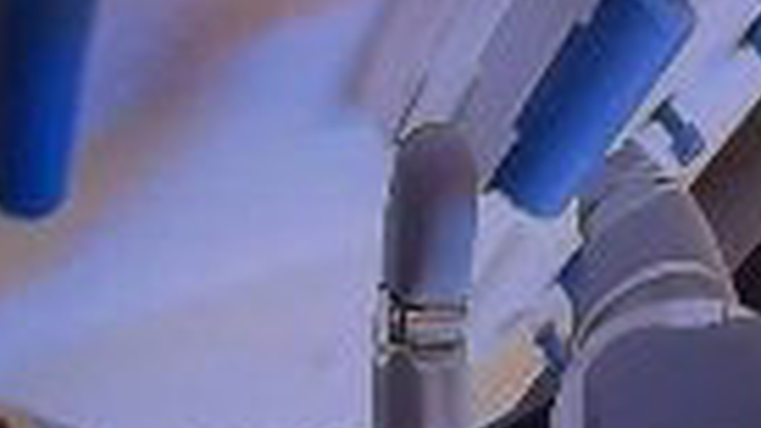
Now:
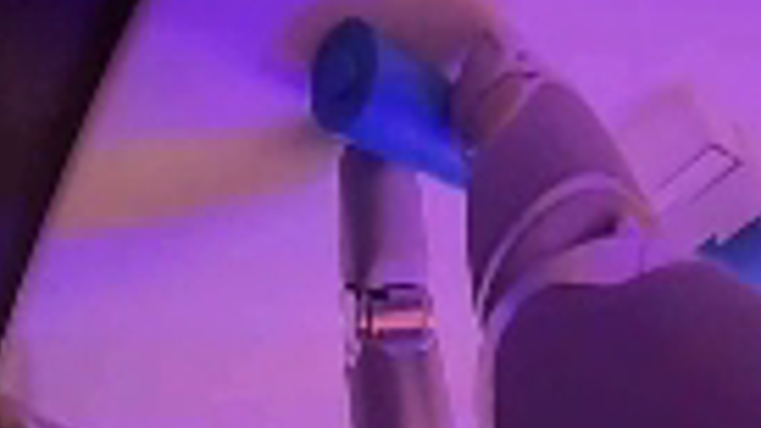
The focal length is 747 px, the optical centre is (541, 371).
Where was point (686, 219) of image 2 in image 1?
[535, 15]
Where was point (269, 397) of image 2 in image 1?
[172, 382]
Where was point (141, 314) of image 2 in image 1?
out of view
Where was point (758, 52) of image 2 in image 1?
out of view
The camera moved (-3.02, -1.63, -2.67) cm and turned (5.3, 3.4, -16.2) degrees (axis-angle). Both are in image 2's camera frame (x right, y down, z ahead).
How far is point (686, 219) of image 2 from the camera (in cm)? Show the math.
Match in image 1: (535, 15)
Lens distortion: too large to triangulate
Depth by eye ≈ 18.3 cm
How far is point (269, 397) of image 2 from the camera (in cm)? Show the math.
Match in image 1: (172, 382)
Lens distortion: too large to triangulate
Depth by eye ≈ 20.6 cm
